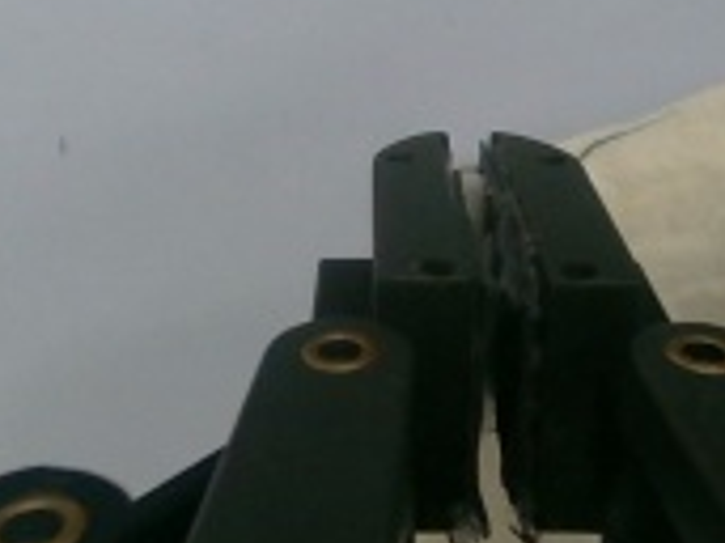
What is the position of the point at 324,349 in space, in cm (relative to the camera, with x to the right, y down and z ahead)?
(-0.3, 0.7, 8.0)

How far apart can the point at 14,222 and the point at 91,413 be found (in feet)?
0.154

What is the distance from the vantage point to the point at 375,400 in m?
0.072

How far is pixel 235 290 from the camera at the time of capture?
0.179 metres

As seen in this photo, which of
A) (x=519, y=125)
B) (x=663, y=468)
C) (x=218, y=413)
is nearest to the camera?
(x=663, y=468)

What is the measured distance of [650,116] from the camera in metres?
0.199

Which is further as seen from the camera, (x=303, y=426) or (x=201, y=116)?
(x=201, y=116)

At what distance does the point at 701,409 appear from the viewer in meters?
0.068

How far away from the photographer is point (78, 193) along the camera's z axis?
0.193 metres

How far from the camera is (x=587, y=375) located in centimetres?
8.3

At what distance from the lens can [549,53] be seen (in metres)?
0.212

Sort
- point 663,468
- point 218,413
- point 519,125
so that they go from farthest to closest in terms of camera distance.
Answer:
point 519,125 > point 218,413 > point 663,468

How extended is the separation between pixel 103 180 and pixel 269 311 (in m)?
0.048

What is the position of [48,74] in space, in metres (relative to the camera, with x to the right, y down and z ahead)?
(-0.071, -0.045, 0.210)

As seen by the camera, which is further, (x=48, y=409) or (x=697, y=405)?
(x=48, y=409)

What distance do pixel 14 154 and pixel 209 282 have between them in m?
0.054

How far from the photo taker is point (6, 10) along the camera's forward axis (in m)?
0.221

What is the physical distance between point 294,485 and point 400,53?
16.4cm

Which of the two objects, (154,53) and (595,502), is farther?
(154,53)

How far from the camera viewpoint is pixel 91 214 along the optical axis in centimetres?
19.0

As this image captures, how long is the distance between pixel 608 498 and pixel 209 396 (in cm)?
9.8

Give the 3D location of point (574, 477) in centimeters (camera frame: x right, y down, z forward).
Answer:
(2.0, 1.9, 8.5)
